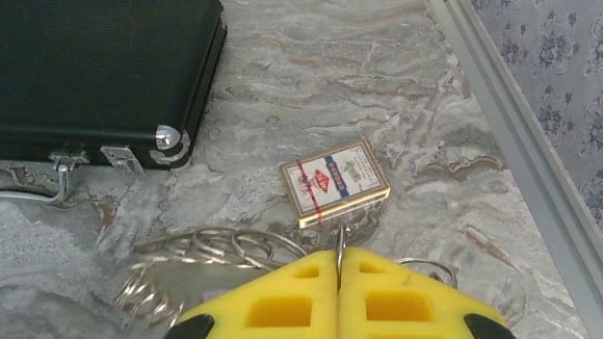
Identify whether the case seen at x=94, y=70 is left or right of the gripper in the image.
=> left
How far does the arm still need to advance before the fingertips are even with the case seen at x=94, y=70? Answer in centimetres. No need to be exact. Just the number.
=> 30
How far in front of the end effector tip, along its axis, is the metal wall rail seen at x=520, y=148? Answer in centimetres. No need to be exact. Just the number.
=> 31
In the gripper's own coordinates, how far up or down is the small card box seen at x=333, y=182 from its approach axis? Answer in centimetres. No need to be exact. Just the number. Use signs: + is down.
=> 14
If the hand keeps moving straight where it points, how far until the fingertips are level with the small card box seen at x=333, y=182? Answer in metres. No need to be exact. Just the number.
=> 0.24
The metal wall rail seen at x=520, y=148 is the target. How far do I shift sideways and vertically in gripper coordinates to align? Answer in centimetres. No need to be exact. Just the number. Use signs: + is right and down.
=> 20, 15
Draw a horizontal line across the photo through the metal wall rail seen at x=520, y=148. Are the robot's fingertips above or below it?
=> below
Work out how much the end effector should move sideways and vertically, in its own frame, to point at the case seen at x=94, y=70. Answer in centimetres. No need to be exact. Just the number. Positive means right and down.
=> -23, 5
